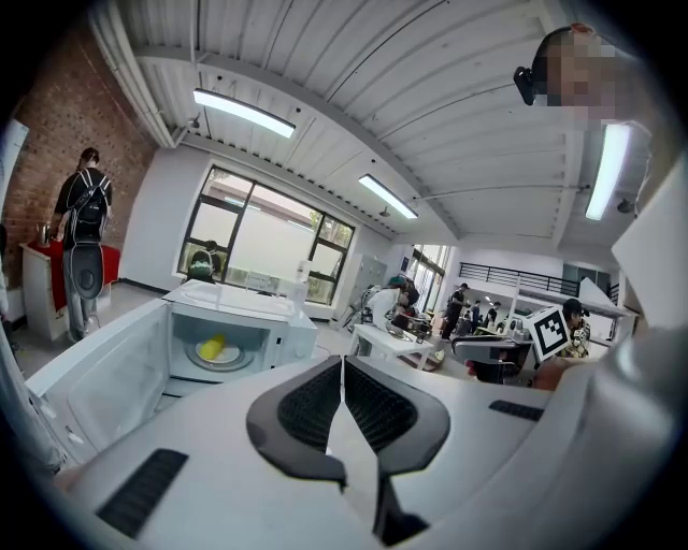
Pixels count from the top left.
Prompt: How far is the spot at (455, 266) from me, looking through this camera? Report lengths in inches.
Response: The depth is 230.2 in.

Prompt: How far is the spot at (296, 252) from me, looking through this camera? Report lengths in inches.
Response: The depth is 144.4 in.

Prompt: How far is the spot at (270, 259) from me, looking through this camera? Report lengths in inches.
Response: The depth is 133.1 in.

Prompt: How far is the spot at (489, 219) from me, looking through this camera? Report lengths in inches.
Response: The depth is 86.0 in.

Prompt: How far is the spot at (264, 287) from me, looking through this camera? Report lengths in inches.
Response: The depth is 113.1 in.

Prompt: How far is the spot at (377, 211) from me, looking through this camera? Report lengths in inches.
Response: The depth is 141.8 in.

